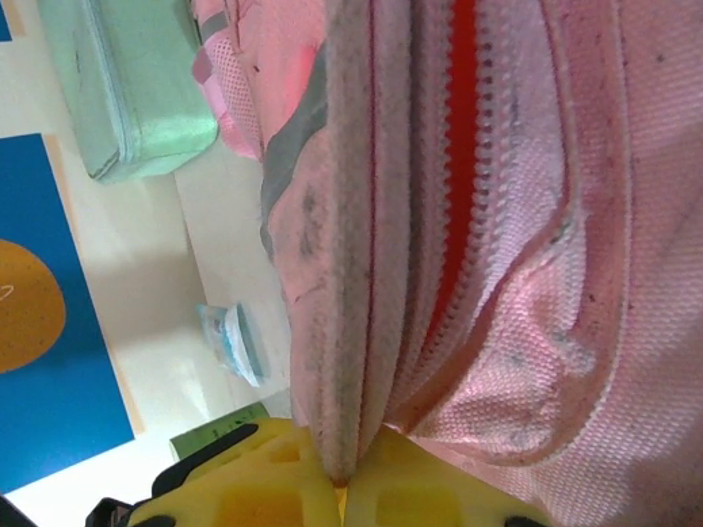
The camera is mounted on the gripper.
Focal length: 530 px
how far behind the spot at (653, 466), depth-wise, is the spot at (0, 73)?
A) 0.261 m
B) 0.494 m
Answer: B)
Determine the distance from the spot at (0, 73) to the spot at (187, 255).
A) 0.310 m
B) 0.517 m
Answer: A)
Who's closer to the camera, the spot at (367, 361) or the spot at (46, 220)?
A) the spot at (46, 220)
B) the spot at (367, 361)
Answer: B)
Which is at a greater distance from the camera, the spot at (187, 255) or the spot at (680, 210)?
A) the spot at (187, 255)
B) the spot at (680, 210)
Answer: A)
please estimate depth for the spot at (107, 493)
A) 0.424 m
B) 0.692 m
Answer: B)
